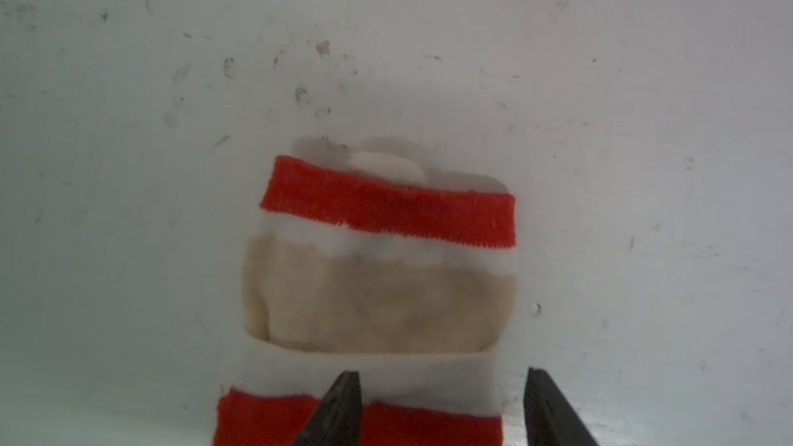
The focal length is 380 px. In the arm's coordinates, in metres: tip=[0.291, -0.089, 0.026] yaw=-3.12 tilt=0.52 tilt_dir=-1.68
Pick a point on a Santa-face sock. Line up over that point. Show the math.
Santa-face sock: pixel (378, 279)
Spot straight below the gripper: (441, 364)
Gap right in the image: about -0.018 m
Gap up in the image: about 0.024 m
Image right, in the arm's axes = (cos(yaw), sin(yaw)) = (cos(-3.12), sin(-3.12)) = (-1.000, -0.022)
Image up, in the arm's axes = (-sin(yaw), cos(yaw)) = (0.022, -1.000)
Move = gap right * image right + gap up * image up = -0.018 * (-1.000, -0.022) + 0.024 * (0.022, -1.000) = (0.019, -0.024) m
New position = tip + move = (0.291, -0.089) + (0.019, -0.024) = (0.310, -0.113) m
Length of the move = sqrt(0.019^2 + (-0.024)^2) = 0.031 m
Lined up already (within 0.02 m)? 0.031 >= 0.02, so no
